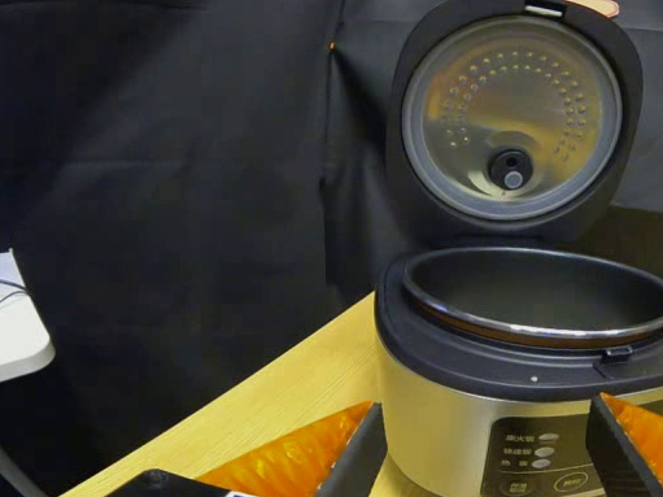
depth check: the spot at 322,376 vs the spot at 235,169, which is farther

spot at 235,169

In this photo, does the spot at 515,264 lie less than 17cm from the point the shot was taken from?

no

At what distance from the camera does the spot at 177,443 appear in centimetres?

25.9

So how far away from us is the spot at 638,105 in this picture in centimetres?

24.2

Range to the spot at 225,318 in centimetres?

78.2

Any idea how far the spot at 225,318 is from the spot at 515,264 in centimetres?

61.5

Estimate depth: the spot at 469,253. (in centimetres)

30.0

